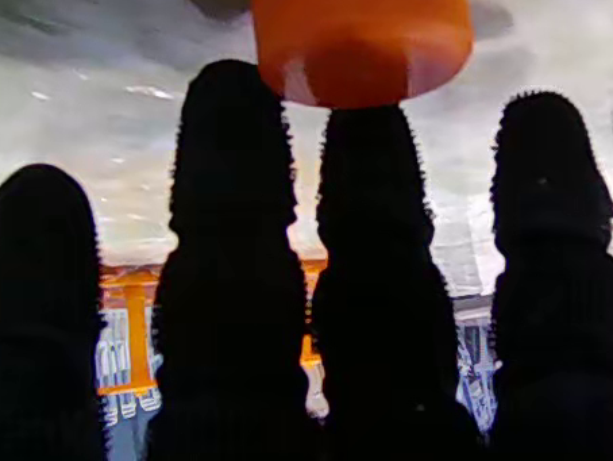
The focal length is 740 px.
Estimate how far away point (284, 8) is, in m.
0.105
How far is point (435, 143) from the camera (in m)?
0.207
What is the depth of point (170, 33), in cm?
12.0
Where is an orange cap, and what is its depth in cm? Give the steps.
Location: (363, 30)
Opposite edges: (255, 38), (467, 12)
Size in pixels = sqrt((467 - 255)^2 + (38 - 12)^2) = 214 px
Physical size: about 3.1 cm
Depth = focal length * physical size / size in pixels = 740 * 3.1 / 214 = 10.7 cm
